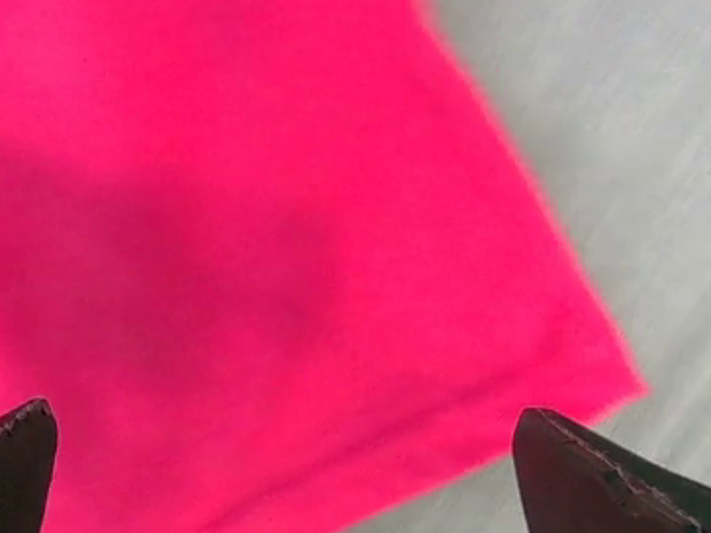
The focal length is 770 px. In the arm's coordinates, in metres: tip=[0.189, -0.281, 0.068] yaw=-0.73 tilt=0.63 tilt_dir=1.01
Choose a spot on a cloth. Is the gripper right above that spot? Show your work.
Cloth: at (118, 138)
Going straight down, the gripper lands at: (318, 347)
Offset right in the image ~ -0.047 m
Offset up in the image ~ 0.053 m
Image right, in the arm's axes = (cos(yaw), sin(yaw)) = (cos(-0.73), sin(-0.73)) = (0.745, -0.667)
Image up, in the arm's axes = (-sin(yaw), cos(yaw)) = (0.667, 0.745)
Move = offset right * image right + offset up * image up = -0.047 * (0.745, -0.667) + 0.053 * (0.667, 0.745) = (0.000, 0.071) m
Target = tip + move = (0.189, -0.281) + (0.000, 0.071) = (0.189, -0.210) m
Length of the move = sqrt(0.000**2 + 0.071**2) = 0.071 m
Lined up (within 0.02 m)? 0.071 >= 0.02, so no
